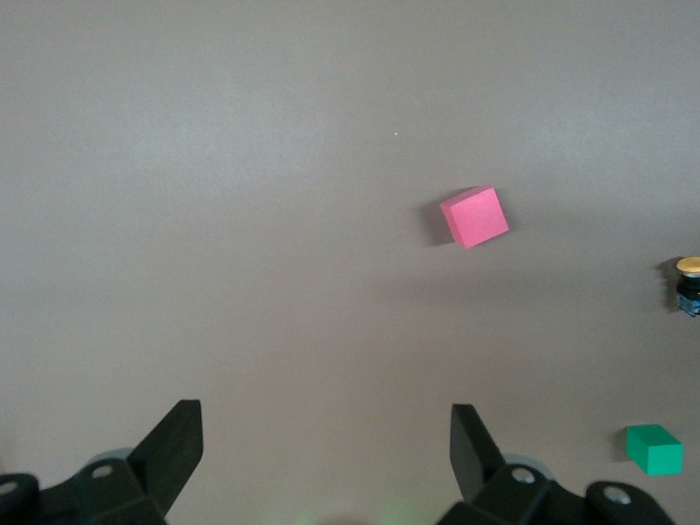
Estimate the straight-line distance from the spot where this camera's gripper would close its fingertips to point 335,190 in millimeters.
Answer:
454

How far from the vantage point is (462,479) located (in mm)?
132

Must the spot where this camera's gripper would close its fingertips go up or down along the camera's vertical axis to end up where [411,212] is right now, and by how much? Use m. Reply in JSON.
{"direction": "up", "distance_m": 0.138}

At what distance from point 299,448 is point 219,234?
35.9cm

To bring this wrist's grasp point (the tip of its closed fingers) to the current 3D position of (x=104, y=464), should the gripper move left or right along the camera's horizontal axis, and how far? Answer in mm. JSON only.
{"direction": "left", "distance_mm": 57}

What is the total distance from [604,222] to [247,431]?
61.7cm

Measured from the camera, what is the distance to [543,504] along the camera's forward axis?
0.10 m

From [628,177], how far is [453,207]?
10.35 inches

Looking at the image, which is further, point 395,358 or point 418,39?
point 395,358

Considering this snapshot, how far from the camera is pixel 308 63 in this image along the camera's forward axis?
55.1cm

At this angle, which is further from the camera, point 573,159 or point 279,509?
point 279,509

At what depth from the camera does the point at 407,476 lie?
0.68 meters

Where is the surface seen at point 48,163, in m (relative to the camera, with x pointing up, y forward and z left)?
(0.144, 0.581, 0.422)

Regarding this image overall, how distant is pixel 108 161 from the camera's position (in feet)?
1.90

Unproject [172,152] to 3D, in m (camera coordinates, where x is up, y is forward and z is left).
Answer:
(0.157, 0.577, 0.248)

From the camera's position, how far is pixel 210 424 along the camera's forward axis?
2.187ft

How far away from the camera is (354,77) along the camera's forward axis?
554mm

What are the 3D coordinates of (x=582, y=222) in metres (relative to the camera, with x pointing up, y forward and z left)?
(0.063, 0.592, -0.322)

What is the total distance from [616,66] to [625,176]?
14.4 cm

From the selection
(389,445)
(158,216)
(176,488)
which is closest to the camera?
(176,488)

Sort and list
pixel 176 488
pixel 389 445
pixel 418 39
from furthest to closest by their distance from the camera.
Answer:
pixel 389 445 > pixel 418 39 > pixel 176 488

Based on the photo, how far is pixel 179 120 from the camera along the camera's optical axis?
1.863 feet

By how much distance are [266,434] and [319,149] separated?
445 millimetres

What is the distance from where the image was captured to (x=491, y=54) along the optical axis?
0.55 meters

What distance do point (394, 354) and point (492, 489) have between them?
54.3 centimetres

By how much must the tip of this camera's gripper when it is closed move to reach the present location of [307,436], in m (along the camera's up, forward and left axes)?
(-0.206, 0.505, 0.062)
